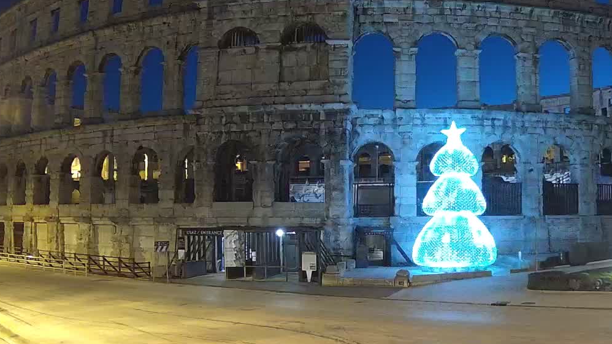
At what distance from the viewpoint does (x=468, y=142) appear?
36.4 meters

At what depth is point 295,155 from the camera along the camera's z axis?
5224 cm

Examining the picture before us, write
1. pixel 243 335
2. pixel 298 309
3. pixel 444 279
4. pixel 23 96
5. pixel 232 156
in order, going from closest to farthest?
pixel 243 335
pixel 298 309
pixel 444 279
pixel 232 156
pixel 23 96

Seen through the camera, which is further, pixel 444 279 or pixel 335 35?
pixel 335 35

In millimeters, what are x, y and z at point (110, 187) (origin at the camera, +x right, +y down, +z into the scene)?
(-15096, 1248, 55414)

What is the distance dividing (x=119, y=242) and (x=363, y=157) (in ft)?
79.0

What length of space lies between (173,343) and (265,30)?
912 inches

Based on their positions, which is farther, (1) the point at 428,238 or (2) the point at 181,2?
(2) the point at 181,2

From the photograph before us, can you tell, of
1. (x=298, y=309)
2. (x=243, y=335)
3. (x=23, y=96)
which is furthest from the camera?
(x=23, y=96)

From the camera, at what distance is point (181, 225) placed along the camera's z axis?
4141 centimetres

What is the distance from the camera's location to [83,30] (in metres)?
47.6

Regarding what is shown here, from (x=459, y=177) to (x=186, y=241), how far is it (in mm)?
17047

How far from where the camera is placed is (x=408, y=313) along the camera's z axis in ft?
77.7

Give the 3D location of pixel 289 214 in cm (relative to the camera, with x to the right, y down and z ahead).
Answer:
(-86, 237, 3810)

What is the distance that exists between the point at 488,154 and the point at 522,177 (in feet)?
67.5

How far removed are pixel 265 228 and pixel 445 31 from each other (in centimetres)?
1487

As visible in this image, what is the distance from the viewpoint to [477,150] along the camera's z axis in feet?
120

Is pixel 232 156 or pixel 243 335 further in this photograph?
pixel 232 156

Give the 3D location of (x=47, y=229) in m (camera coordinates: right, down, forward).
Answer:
(-18.12, 4.06, 50.84)

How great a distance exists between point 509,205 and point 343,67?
12431 mm

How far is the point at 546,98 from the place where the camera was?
242 feet

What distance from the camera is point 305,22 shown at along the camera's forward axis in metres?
37.9

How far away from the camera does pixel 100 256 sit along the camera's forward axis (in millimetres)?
44525
